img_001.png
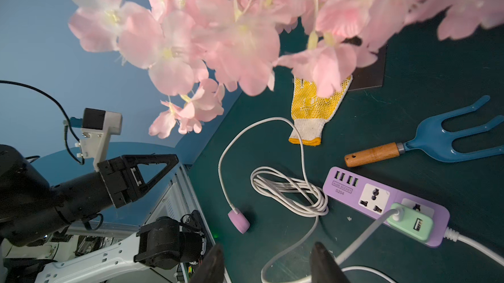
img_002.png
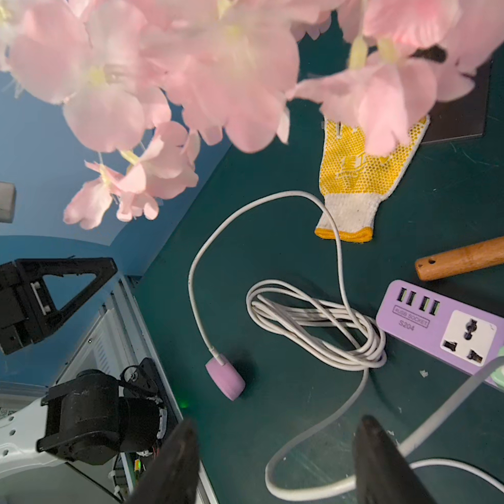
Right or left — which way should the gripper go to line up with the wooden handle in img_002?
right
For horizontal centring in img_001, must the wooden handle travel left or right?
left
